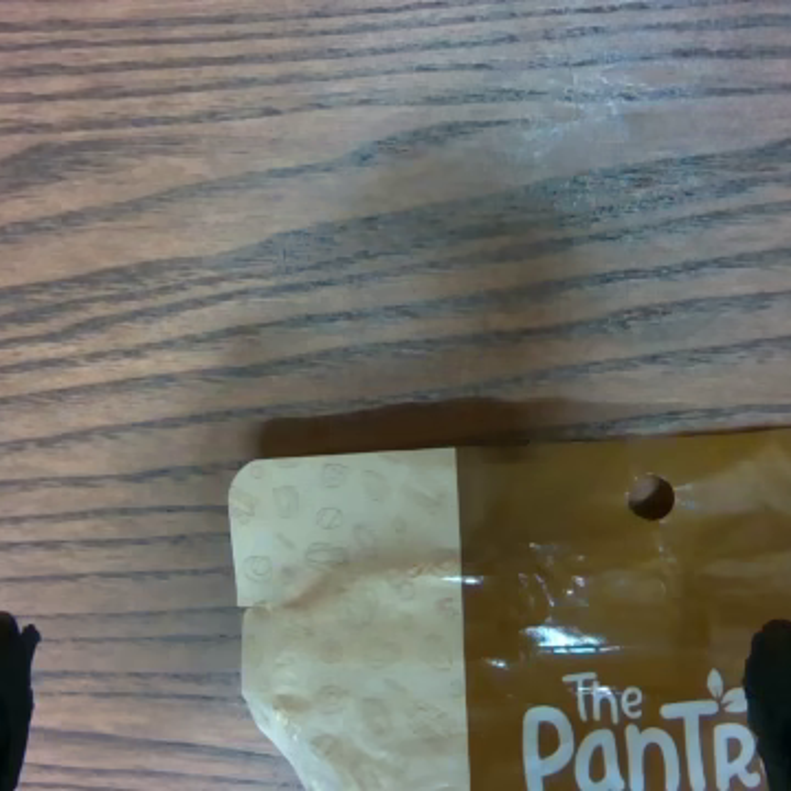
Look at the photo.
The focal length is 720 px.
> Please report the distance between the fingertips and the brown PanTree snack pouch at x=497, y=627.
3.1 cm.
